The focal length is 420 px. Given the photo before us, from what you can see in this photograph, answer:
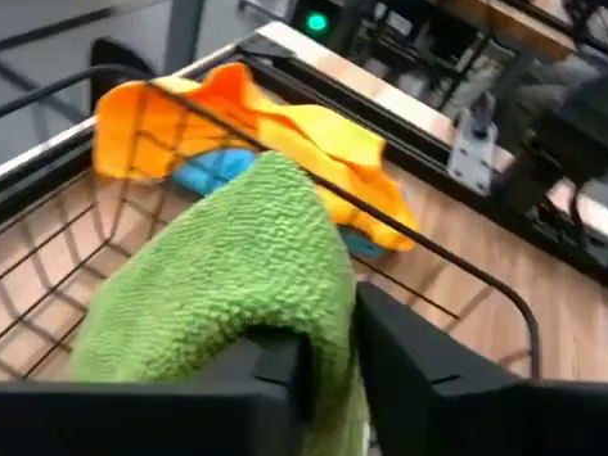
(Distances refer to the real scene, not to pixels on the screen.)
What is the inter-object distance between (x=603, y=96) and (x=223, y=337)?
0.434 m

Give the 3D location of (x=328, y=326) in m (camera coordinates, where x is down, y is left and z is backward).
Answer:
(0.020, -0.005, -0.085)

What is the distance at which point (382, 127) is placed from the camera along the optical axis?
21.16 inches

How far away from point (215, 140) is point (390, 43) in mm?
2324

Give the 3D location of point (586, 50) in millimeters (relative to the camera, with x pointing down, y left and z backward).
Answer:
(-606, -967, -1425)

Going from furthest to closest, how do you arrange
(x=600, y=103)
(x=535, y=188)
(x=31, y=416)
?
(x=535, y=188)
(x=600, y=103)
(x=31, y=416)

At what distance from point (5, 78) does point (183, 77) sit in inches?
63.76

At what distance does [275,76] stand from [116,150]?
9.92 inches

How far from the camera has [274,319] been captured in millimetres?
82

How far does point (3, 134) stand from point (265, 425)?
1.780 metres

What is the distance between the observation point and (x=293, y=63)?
53.9 cm

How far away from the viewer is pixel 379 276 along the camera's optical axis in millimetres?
377

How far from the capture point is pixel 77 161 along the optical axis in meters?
0.328

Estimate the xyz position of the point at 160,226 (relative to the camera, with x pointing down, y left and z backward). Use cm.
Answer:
(-0.1, 11.4, -32.8)

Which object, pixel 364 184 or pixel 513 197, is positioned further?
pixel 513 197

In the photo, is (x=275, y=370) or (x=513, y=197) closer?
(x=275, y=370)

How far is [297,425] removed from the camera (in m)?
0.067

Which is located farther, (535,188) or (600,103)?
(535,188)

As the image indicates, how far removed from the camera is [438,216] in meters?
0.466

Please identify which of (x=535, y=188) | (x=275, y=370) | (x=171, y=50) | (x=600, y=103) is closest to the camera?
(x=275, y=370)

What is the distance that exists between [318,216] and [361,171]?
29.8cm

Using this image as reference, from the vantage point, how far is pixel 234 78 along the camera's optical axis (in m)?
0.382

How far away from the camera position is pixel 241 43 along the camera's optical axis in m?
0.518
